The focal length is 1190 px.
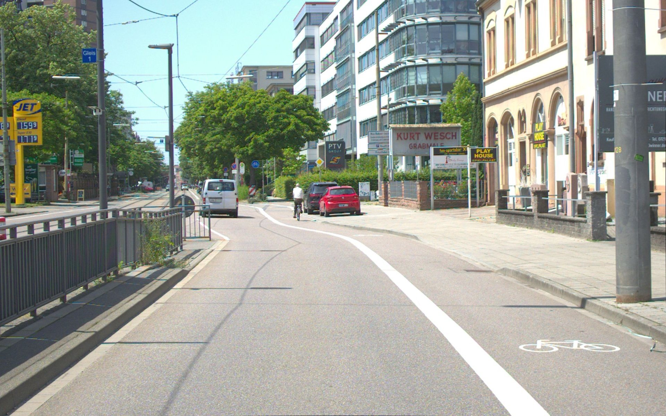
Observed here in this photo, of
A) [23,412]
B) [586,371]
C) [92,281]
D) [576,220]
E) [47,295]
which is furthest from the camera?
[576,220]

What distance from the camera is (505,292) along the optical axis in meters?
16.3

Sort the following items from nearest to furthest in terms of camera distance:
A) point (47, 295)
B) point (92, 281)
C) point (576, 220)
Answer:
point (47, 295)
point (92, 281)
point (576, 220)

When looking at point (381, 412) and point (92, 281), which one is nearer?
point (381, 412)

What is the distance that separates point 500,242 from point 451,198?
89.2ft

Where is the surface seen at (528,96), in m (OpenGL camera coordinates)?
(7.91, 4.29, -47.57)

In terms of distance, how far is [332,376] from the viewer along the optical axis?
9.31 m

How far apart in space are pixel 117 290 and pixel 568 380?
7122 mm

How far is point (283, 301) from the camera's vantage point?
14793 mm

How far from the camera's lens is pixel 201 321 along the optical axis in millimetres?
12770

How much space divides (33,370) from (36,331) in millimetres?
2020

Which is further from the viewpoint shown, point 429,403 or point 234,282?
point 234,282

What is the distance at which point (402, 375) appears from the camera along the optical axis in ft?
30.6

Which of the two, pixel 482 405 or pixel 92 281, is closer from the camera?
pixel 482 405

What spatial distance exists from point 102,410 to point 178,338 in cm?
350

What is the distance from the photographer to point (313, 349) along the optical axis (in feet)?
34.9

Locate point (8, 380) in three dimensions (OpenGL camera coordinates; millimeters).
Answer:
(-2251, -1226, -8310)

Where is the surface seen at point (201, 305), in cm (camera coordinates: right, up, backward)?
(-157, -123, -1443)

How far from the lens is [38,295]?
37.4 feet

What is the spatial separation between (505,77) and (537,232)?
22.9 metres

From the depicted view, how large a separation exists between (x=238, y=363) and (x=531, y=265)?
11.5 m

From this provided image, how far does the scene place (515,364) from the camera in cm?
990

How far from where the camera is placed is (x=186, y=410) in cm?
790
